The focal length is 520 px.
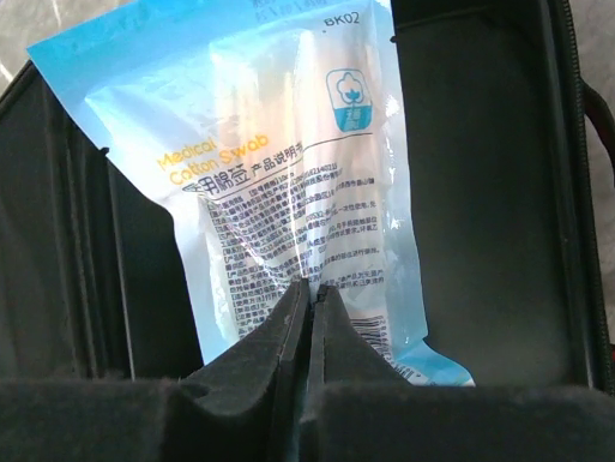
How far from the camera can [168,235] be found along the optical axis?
0.304m

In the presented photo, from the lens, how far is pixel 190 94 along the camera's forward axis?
0.142 metres

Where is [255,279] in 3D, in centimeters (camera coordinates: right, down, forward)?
(-1.5, 1.4, 15.0)

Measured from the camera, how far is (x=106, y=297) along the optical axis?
10.64 inches

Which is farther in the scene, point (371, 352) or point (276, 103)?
point (276, 103)

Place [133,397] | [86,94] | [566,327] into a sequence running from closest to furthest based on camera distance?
[133,397], [86,94], [566,327]

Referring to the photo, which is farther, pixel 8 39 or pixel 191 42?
pixel 8 39

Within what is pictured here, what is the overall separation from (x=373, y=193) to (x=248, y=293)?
0.150 feet

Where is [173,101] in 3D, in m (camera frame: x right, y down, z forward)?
(-0.036, -0.035, 0.142)

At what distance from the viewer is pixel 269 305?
0.150 meters

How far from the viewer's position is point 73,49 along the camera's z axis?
13.2cm

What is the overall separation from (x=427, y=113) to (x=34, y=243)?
0.240 metres

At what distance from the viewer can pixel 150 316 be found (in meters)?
0.285

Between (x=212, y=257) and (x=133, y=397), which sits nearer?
(x=133, y=397)

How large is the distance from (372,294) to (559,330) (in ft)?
0.498

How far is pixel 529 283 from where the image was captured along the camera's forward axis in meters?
0.258

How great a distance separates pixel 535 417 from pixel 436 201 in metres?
0.253

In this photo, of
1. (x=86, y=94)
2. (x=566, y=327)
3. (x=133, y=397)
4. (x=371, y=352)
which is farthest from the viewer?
(x=566, y=327)

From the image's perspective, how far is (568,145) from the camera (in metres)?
0.181

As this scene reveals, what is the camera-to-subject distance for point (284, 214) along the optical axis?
5.77 inches

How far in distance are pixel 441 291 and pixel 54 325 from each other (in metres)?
0.214

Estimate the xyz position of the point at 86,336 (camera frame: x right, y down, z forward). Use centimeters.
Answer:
(-11.1, 5.3, 26.7)

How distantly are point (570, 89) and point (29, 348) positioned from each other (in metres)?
0.348
